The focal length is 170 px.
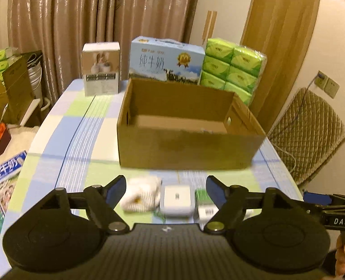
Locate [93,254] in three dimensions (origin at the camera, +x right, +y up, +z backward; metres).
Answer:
(-0.026, -0.038, -0.042)

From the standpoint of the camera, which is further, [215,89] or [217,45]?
[217,45]

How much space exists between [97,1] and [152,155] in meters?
1.383

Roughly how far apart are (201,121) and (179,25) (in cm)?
112.5

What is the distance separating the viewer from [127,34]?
1189 millimetres

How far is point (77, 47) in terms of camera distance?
3.775 feet

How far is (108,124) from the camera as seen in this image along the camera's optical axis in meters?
0.480

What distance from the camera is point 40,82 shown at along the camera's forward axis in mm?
1123

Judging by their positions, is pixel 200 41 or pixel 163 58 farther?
pixel 200 41

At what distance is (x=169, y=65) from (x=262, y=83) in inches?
22.08

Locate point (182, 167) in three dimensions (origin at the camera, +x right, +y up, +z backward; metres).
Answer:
(0.023, -0.065, -0.396)

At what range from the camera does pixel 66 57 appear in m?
1.178

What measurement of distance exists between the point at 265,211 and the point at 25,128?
111.0 centimetres

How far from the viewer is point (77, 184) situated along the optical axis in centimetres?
31.9

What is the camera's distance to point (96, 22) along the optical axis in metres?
1.034

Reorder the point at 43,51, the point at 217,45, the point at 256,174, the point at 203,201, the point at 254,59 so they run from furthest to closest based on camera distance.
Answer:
the point at 43,51
the point at 217,45
the point at 254,59
the point at 256,174
the point at 203,201

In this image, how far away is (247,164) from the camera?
42.4cm

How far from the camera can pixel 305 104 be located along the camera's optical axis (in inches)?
28.11

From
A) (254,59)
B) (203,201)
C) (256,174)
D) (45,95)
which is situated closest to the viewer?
(203,201)

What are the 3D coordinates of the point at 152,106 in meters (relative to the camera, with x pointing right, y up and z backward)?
(-0.061, 0.103, -0.512)

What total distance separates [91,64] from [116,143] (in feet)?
0.987

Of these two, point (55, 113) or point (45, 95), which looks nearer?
point (55, 113)

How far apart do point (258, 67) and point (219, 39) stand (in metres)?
0.220
